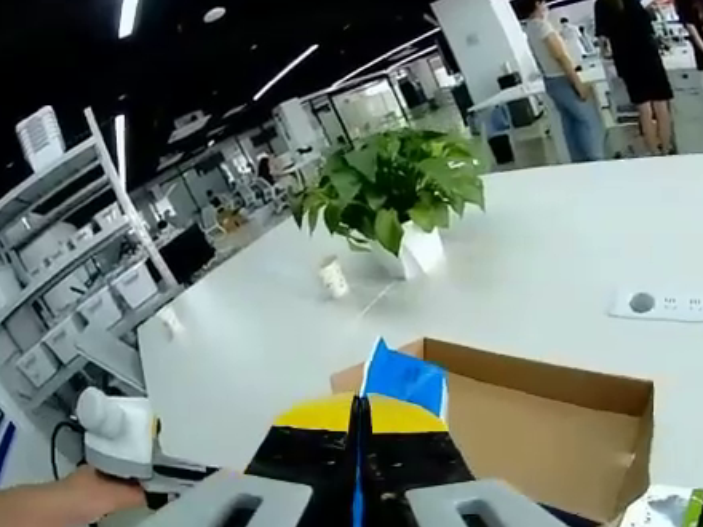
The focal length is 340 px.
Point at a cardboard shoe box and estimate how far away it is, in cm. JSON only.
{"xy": [550, 430], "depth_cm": 25.6}
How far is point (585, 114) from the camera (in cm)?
207.0
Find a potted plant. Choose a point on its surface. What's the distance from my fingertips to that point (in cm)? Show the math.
Where the fingertips would meet: at (387, 373), depth ≈ 12.8 cm
Potted plant: at (387, 192), depth ≈ 60.5 cm
Ahead = object depth − fingertip depth = 60.5 − 12.8 = 47.7 cm
Right of the fingertips ≈ 4.0 cm
Down from the fingertips ≈ -13.4 cm
Total distance = √(ahead² + right² + down²) = √(47.7² + 4.0² + (-13.4)²) = 49.7 cm
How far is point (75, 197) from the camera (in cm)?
234.0
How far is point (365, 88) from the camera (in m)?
5.319
